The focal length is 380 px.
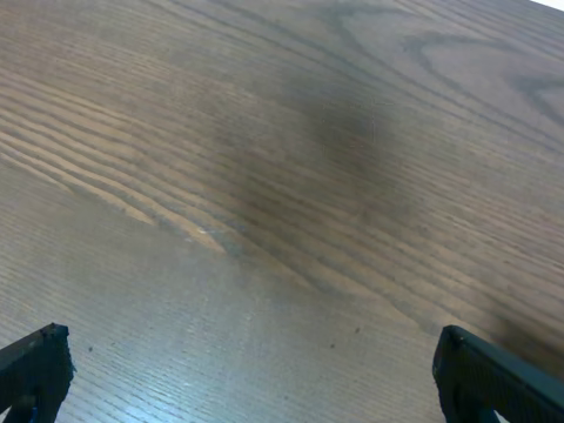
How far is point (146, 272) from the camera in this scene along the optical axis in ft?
0.947

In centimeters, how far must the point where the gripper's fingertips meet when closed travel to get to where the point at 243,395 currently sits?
20.6

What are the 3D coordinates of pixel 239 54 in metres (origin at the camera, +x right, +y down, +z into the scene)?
(-0.040, -0.145, 0.350)

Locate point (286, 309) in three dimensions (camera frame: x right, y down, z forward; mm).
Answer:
(3, 75, 294)

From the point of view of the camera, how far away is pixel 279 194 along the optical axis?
31.8cm

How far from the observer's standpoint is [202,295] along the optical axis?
289mm

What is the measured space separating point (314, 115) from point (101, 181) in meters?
0.191

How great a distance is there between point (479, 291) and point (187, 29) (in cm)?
34.2

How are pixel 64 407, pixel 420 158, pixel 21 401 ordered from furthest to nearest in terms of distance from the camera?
pixel 420 158, pixel 64 407, pixel 21 401

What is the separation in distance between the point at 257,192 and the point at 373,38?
0.627ft

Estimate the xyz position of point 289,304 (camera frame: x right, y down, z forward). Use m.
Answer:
(0.005, 0.072, 0.296)

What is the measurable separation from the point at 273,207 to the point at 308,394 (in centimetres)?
14.4

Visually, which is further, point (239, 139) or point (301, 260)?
point (239, 139)

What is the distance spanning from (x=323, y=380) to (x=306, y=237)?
107mm

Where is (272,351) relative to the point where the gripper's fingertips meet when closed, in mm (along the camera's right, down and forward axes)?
(2, 71, 190)

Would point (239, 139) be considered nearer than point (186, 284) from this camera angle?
No

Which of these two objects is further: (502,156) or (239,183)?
(502,156)

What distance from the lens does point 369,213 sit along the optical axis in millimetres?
323

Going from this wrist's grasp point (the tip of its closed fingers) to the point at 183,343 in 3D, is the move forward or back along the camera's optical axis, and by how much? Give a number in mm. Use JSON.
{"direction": "forward", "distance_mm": 184}

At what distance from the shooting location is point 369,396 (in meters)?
0.285

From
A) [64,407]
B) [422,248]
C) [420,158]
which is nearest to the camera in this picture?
[64,407]

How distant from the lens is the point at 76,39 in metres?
0.336

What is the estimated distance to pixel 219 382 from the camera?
274 mm

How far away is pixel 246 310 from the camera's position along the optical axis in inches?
11.43

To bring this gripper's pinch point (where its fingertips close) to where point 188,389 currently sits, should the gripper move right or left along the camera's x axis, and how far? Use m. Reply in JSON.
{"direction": "left", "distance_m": 0.058}

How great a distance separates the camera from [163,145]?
1.043 ft

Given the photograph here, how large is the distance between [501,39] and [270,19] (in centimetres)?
22.4
